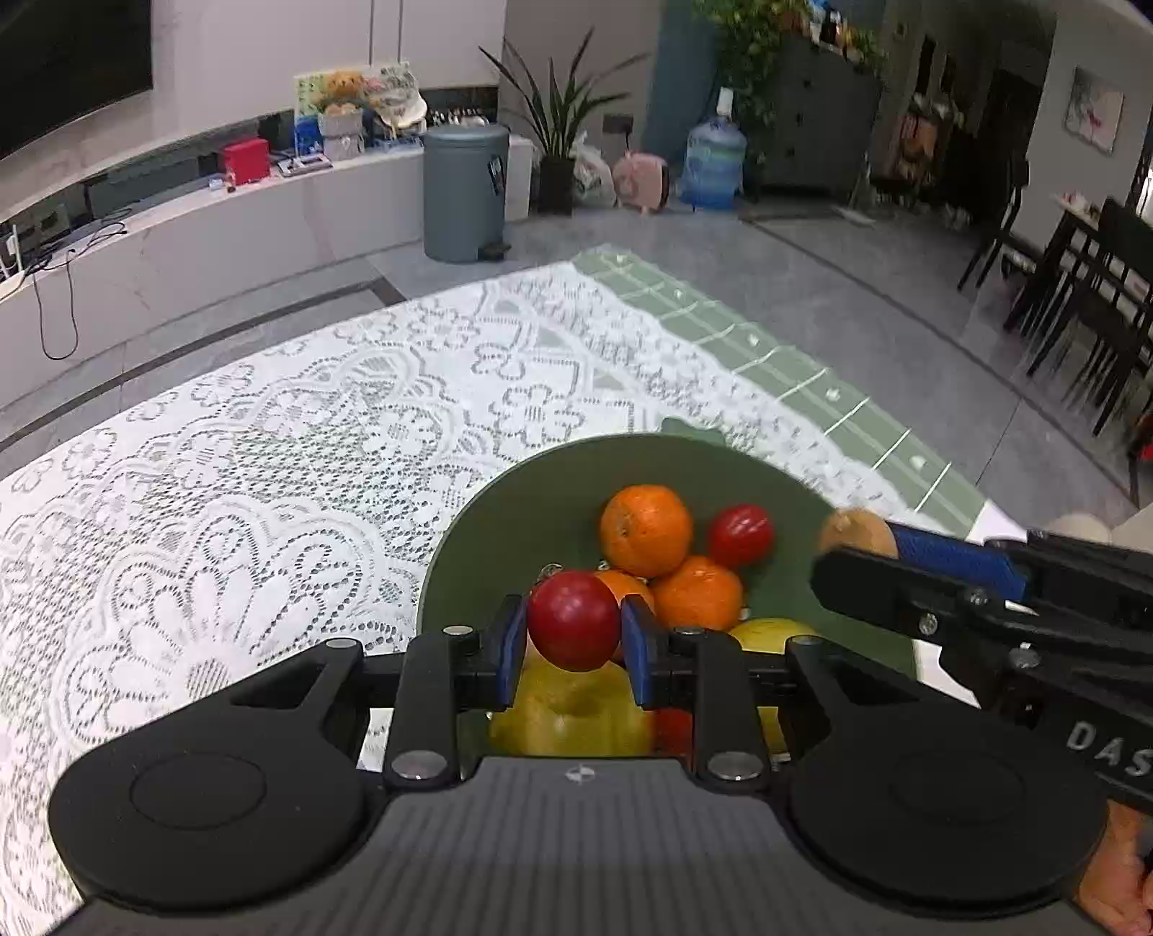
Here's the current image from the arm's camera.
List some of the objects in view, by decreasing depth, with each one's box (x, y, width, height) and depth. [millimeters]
- dark gray cabinet: [758, 36, 123, 160]; 2166 mm
- blue water jug: [680, 88, 67, 121]; 2040 mm
- green potted plant: [481, 27, 167, 188]; 1627 mm
- gray trash can: [424, 125, 85, 138]; 1277 mm
- red box: [221, 138, 49, 47]; 1125 mm
- green bowl: [418, 431, 497, 244]; 244 mm
- orange fruit: [651, 556, 93, 75]; 240 mm
- orange fruit: [594, 570, 62, 43]; 237 mm
- orange fruit: [600, 485, 93, 94]; 235 mm
- yellow fruit: [729, 618, 87, 135]; 210 mm
- yellow fruit: [490, 657, 164, 100]; 175 mm

